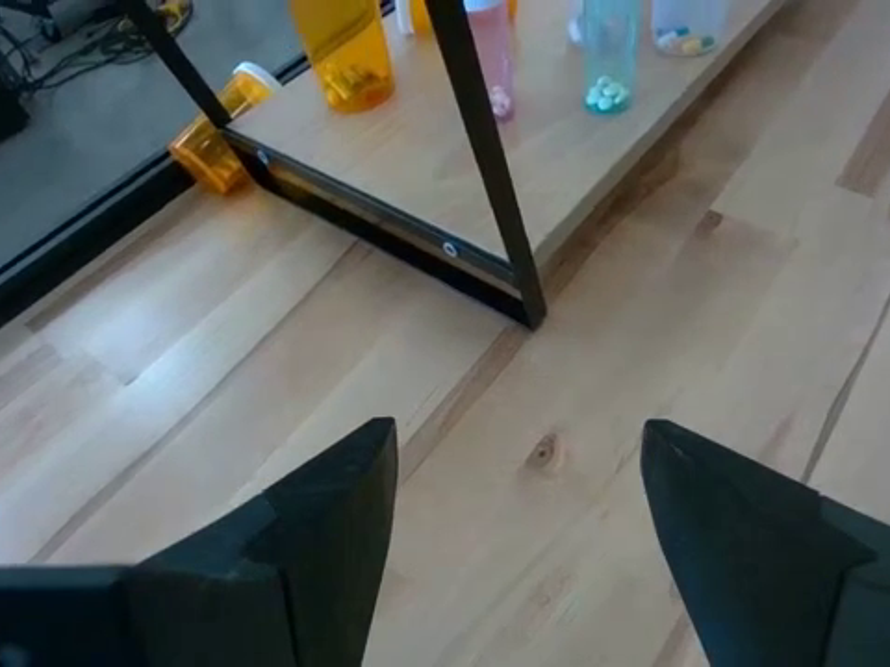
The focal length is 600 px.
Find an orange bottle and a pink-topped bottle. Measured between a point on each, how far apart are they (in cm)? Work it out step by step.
Orange bottle: at (353, 37), depth ≈ 29.5 cm
Pink-topped bottle: at (495, 28), depth ≈ 26.2 cm
Gap across the image ≈ 7.0 cm
Depth gap = 29.5 - 26.2 = 3.3 cm
Straight-line distance = √(gap across the image² + depth gap²) = √(7.0² + 3.3²) = 7.7 cm
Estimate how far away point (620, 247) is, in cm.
29.1
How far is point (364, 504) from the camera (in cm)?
8.3
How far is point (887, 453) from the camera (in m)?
0.213
